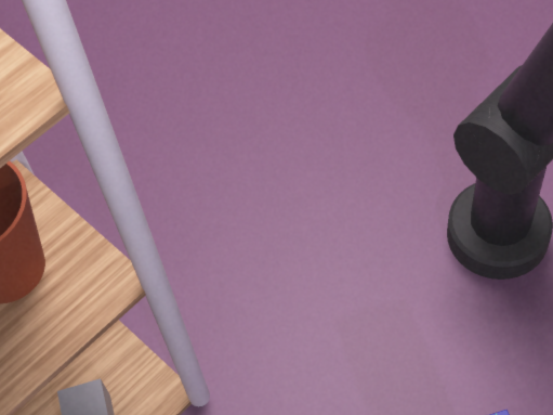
### how far away is point [147, 385] from the camera in this shot
No need to be exact.
~103 cm

### Which one is closer to the lens, point [435, 26] or the block located at [87, 412], in this image?
the block located at [87, 412]

### Can you tell how far point [68, 394] is from the camera? No need to be exact.
~98 cm

